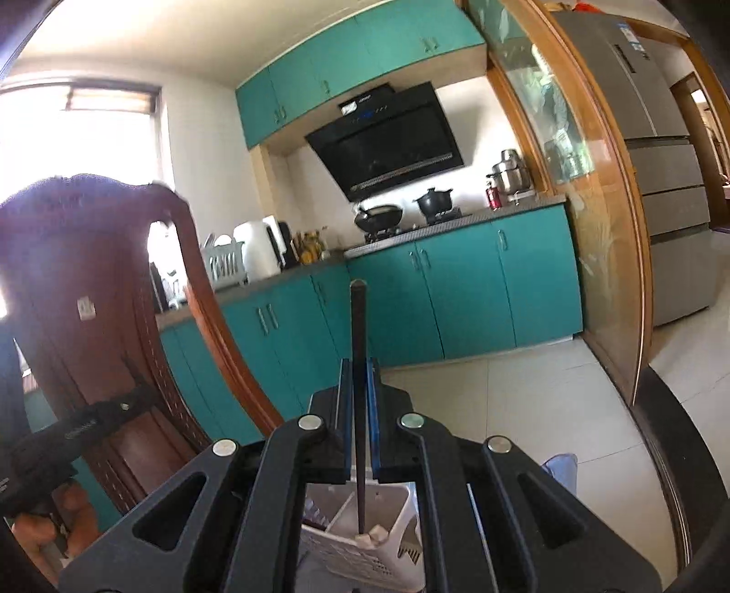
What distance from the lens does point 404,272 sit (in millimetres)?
1614

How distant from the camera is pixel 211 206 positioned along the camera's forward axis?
149.9 centimetres

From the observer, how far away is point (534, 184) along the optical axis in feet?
5.134

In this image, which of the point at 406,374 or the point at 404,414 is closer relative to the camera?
the point at 404,414

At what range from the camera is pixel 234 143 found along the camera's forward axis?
1.707 m

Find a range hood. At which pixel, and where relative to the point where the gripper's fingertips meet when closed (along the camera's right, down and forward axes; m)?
[388,142], offset (0.199, -1.108, 1.564)

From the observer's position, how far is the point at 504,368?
4.504ft

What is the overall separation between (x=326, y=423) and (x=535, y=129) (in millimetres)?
1940

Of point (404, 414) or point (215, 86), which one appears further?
point (215, 86)

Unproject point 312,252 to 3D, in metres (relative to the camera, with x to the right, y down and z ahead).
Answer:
(-0.335, -0.342, 1.978)

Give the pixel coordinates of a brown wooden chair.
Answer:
(91,297)

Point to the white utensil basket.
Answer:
(393, 538)

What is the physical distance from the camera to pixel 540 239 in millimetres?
1276

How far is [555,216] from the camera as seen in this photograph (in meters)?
1.212

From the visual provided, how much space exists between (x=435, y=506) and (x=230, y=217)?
1872 mm

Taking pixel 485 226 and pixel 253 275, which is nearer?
pixel 253 275

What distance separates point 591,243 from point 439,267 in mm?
856

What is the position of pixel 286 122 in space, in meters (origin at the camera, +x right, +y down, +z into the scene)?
(-0.513, -1.260, 1.662)

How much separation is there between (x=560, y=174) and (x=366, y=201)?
138.1cm

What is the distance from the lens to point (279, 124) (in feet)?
5.524

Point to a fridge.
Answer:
[662, 160]
